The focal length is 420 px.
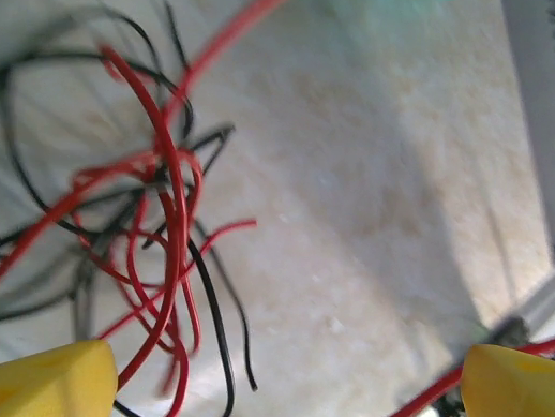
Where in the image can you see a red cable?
[550,345]

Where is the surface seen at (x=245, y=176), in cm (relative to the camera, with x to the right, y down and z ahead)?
(-2.2, -2.2, 29.5)

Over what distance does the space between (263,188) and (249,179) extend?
0.013 m

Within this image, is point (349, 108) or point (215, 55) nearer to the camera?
point (215, 55)

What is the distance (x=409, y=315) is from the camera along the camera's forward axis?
39.3 cm

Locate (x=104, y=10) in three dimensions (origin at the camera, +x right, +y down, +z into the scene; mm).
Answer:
(-101, -116, 246)

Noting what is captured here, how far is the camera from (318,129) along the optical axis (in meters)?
0.345

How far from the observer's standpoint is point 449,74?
487mm

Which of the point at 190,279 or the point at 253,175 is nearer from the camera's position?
the point at 190,279

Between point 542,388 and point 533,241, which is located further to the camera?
point 533,241

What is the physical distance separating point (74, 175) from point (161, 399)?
0.136 metres

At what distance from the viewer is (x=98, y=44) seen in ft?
0.794

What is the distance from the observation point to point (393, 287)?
38.3 centimetres

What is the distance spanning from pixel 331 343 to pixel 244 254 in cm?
10.6

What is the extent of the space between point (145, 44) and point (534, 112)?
2.086ft

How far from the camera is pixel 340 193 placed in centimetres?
35.3

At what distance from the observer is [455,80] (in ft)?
1.622

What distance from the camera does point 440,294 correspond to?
0.429m
